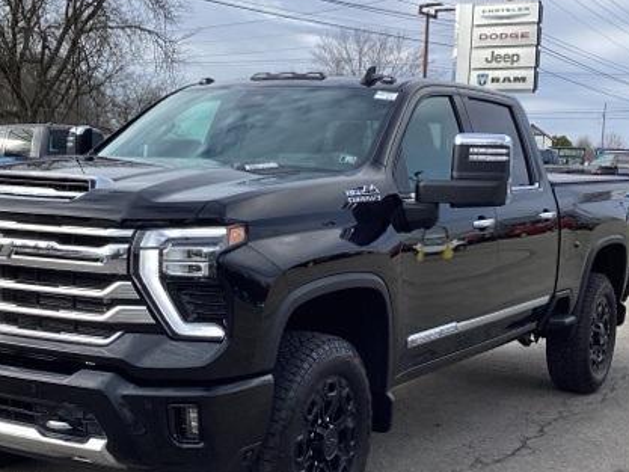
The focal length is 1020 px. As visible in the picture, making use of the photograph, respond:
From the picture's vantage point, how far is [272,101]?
5203mm

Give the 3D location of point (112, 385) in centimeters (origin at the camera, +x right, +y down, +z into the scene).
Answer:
(-69, 51, 342)

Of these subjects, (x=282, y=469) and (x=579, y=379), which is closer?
(x=282, y=469)

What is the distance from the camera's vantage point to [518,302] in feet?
19.4

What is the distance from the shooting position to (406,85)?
16.9 ft

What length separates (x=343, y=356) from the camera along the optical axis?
160 inches

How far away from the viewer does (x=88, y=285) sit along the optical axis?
11.6 ft

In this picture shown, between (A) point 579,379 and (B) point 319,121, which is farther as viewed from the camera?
(A) point 579,379

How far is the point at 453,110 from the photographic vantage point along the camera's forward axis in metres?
5.54

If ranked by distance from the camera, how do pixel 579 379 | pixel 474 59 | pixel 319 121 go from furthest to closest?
1. pixel 474 59
2. pixel 579 379
3. pixel 319 121

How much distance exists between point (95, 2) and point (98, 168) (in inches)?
1415

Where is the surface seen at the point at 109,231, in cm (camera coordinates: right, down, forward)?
(-71, -2, 351)

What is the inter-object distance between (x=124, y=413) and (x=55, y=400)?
0.27m

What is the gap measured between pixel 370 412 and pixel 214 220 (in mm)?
1250

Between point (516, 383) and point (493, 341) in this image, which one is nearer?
point (493, 341)

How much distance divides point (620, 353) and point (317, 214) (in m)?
5.48

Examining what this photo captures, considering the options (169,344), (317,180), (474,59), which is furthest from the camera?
(474,59)

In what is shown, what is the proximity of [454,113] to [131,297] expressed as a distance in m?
2.63

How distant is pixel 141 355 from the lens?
3.44 m

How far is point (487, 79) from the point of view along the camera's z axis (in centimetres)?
4292

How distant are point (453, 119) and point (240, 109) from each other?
1157 mm

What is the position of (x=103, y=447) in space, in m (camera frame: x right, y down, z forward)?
(-0.73, 0.73, 3.46)

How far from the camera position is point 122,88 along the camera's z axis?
4140cm
